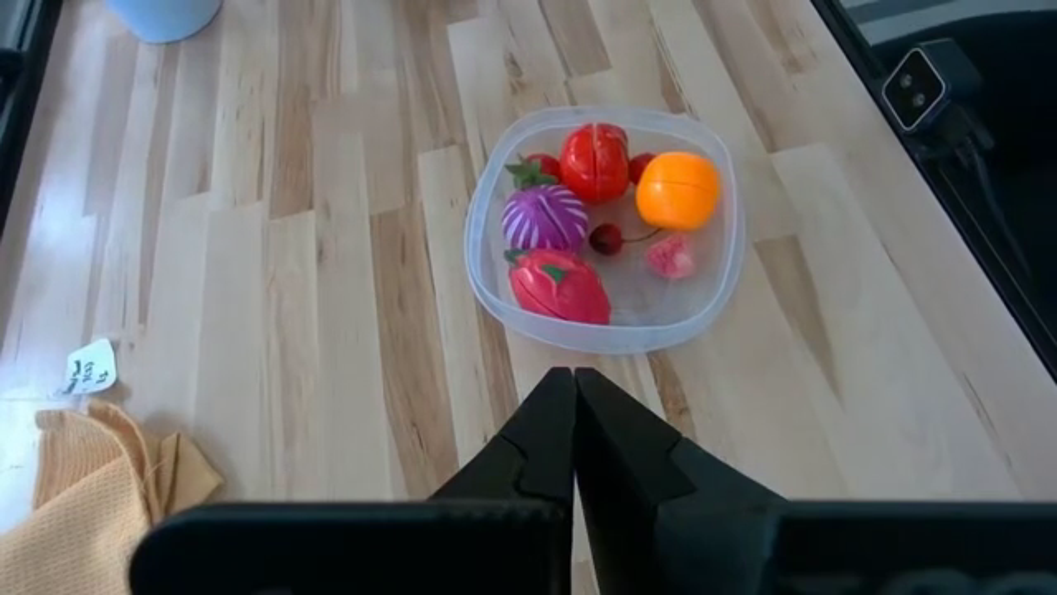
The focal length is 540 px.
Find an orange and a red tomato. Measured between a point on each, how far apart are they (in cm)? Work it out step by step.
Orange: at (677, 195), depth ≈ 33.7 cm
Red tomato: at (592, 159), depth ≈ 35.5 cm
Difference in the image plane ≈ 5.9 cm
Depth difference = 35.5 − 33.7 = 1.8 cm
Total distance = √(difference in the image plane² + depth difference²) = √(5.9² + 1.8²) = 6.2 cm
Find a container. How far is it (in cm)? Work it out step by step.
Pixel: (666, 311)
Edges: (466, 230), (744, 230)
Span in the image = 744 − 466 = 278 px
Actual span ≈ 19.8 cm
Distance = focal length × actual span ÷ span in the image = 540 × 19.8 ÷ 278 = 38.5 cm
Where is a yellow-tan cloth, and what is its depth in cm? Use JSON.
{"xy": [119, 478], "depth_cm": 34.1}
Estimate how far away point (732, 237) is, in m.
0.367
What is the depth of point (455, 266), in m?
0.390
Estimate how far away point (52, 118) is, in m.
0.499
